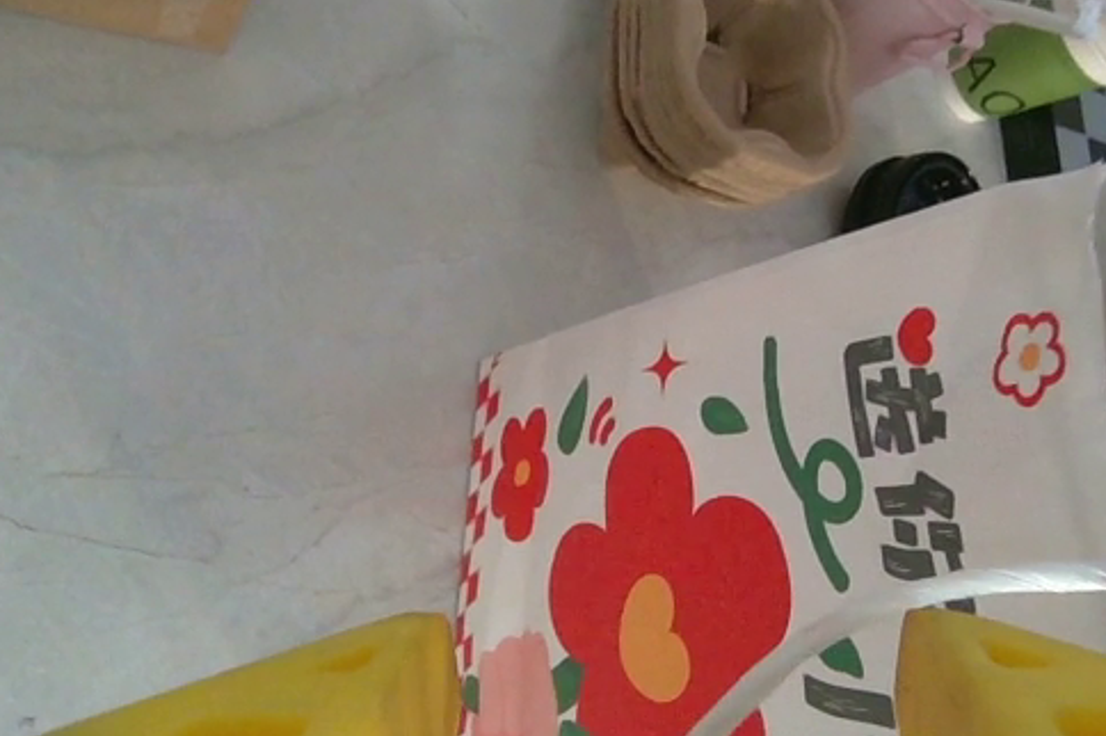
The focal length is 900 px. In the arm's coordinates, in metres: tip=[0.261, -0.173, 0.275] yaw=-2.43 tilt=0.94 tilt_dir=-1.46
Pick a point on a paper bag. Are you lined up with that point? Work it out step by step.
Paper bag: at (871, 412)
Where the gripper would land if lowered straight down: (181, 603)
Error right in the picture ≈ 0.085 m
Error up in the picture ≈ 0.040 m
Picture right, in the arm's axes = (cos(yaw), sin(yaw)) = (cos(-2.43), sin(-2.43)) = (-0.757, -0.653)
Picture up, in the arm's axes = (-sin(yaw), cos(yaw)) = (0.653, -0.757)
Move = error right × picture right + error up × picture up = 0.085 × (-0.757, -0.653) + 0.040 × (0.653, -0.757) = (-0.038, -0.086) m
Target = tip + move = (0.261, -0.173) + (-0.038, -0.086) = (0.223, -0.259) m
Distance to move = √((-0.038)² + (-0.086)²) = 0.094 m
Lined up (within 0.02 m)? 0.094 ≥ 0.02, so no
